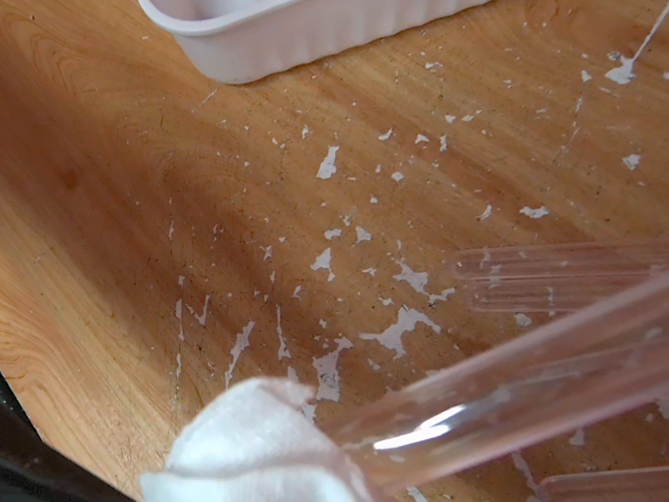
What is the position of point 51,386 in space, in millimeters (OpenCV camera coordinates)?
(-173, 78, 255)

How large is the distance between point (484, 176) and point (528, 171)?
0.063 ft

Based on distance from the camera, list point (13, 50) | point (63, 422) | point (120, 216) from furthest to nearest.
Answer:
1. point (13, 50)
2. point (120, 216)
3. point (63, 422)

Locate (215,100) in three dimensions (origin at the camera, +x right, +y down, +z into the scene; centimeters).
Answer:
(-7.8, -9.1, 30.6)

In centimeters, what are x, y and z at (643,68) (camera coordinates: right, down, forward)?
(14.0, -8.0, 28.7)

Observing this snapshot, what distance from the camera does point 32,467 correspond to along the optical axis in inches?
3.74

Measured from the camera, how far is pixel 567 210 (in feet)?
0.878

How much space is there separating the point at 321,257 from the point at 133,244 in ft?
0.387

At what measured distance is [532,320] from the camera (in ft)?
0.828

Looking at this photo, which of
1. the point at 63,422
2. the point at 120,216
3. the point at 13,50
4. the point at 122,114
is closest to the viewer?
the point at 63,422

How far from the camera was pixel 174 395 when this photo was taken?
0.818ft

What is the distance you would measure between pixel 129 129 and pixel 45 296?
12.0cm

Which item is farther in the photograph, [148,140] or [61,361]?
[148,140]

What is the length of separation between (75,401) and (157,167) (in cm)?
14.8

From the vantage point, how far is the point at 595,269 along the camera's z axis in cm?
25.8

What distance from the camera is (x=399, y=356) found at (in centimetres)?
25.0

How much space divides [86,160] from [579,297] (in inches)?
11.48

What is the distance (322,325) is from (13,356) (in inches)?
7.87

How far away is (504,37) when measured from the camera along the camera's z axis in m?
0.299

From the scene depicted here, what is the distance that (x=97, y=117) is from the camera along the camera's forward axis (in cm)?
31.3

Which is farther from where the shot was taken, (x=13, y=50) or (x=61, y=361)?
(x=13, y=50)

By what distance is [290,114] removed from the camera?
298 mm

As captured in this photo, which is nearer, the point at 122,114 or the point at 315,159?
the point at 315,159
